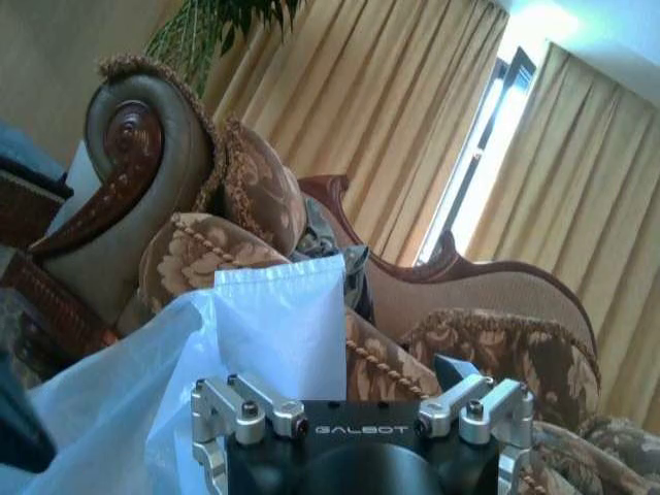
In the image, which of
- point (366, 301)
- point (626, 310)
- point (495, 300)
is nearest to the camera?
point (366, 301)

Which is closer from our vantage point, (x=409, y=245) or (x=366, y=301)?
(x=366, y=301)

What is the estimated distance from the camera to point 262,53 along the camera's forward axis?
2.509 metres

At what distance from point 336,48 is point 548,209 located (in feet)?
5.589

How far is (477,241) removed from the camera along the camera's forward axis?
226.8cm

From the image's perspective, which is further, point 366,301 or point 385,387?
point 366,301

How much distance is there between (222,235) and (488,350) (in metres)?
1.055

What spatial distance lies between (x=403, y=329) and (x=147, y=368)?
137.4cm

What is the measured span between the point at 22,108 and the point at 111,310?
2.012 m

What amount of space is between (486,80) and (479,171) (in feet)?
1.553

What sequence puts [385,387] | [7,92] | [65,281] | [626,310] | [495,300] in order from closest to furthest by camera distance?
[385,387] < [65,281] < [495,300] < [7,92] < [626,310]

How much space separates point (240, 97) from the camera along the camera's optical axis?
2540mm

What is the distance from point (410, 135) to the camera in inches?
92.99

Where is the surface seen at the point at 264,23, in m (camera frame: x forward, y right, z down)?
(2.502, -0.524, -1.305)

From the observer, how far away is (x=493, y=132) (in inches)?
95.86

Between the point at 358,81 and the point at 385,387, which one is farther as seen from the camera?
the point at 358,81

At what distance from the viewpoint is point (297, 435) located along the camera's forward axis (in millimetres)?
120

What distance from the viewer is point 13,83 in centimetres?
193.2

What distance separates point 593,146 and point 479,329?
173.1 centimetres

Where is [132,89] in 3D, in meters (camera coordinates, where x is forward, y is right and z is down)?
(0.819, -0.498, -0.307)

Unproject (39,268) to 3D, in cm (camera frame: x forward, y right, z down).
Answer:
(77.9, -69.2, 2.4)

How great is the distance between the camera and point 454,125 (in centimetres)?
233.3

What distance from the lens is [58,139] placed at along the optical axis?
226.4 centimetres
